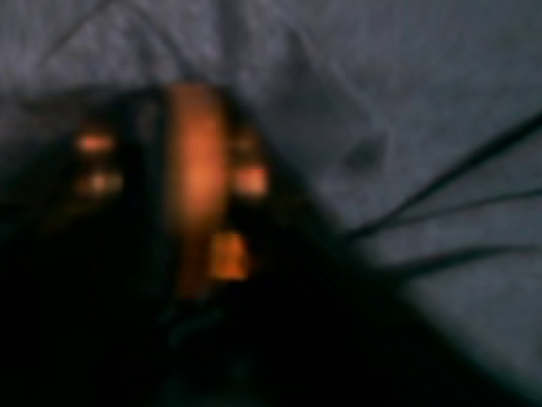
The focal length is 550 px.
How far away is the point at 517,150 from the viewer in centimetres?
14.9

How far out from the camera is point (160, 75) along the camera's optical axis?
115mm

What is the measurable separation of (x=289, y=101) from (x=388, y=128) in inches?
1.02

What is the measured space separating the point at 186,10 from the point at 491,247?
100mm

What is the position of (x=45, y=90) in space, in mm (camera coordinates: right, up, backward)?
(-48, 24, -109)

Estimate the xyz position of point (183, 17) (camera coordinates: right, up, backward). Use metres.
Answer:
(-0.019, 0.039, -0.112)

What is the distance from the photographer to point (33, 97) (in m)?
0.109

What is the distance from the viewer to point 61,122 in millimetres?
112

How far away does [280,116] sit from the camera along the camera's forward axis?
0.414 feet

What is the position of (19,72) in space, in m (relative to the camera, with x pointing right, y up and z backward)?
(-0.053, 0.028, -0.106)

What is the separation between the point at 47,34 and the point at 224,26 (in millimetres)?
38

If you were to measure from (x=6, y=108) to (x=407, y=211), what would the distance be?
0.329 ft

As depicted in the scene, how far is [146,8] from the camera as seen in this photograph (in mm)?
110

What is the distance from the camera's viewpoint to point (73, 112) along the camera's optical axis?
0.112 metres

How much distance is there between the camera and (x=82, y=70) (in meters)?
0.110

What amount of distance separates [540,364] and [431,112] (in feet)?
0.263

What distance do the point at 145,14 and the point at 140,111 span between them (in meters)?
0.020

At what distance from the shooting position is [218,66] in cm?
11.8
